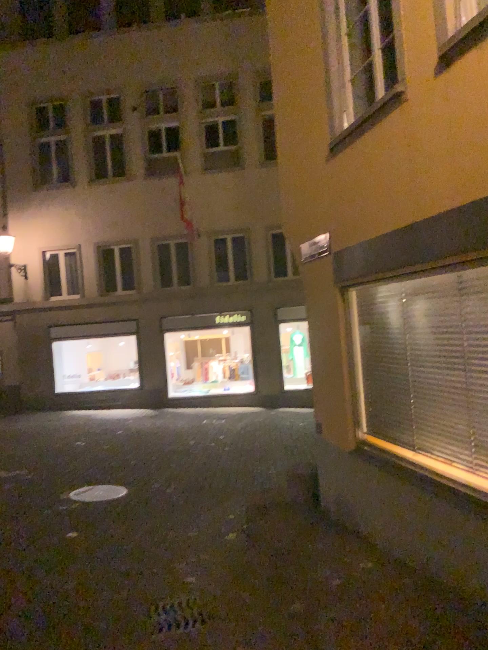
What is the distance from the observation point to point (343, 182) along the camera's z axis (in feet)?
14.9

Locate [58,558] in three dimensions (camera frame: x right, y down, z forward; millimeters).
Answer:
(-1602, 2092, 4688)

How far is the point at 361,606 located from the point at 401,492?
86 cm

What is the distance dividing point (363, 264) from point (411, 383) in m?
1.02

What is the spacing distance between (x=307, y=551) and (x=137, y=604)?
1.44 metres

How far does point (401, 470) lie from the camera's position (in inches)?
164

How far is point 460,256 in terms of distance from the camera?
3164 mm

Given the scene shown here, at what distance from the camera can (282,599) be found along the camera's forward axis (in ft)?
12.1

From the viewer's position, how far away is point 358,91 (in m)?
4.48

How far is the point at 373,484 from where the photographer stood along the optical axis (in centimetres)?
432

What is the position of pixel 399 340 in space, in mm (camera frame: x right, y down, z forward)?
(1228, 176, 4246)

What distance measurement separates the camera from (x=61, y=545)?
4.97 meters

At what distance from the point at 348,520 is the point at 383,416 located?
990mm

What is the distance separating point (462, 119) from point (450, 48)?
42 centimetres

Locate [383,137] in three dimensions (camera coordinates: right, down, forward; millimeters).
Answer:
(1017, -1307, 3898)

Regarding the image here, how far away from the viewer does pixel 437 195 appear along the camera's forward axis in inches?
131

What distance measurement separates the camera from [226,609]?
3629mm
